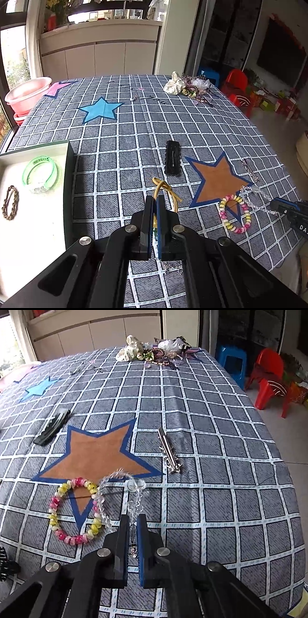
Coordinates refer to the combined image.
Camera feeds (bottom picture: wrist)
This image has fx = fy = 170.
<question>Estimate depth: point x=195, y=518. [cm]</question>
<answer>15.4</answer>
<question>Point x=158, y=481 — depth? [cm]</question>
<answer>17.7</answer>
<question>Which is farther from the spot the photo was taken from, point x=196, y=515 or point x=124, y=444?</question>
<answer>point x=124, y=444</answer>
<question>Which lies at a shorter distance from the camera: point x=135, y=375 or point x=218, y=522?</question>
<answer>point x=218, y=522</answer>
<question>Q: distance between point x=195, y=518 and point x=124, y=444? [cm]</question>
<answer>12.3</answer>
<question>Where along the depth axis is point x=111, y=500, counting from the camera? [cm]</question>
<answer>16.3</answer>
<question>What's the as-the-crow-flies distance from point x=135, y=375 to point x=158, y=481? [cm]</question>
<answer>26.2</answer>
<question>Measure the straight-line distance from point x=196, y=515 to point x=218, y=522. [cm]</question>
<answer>2.5</answer>
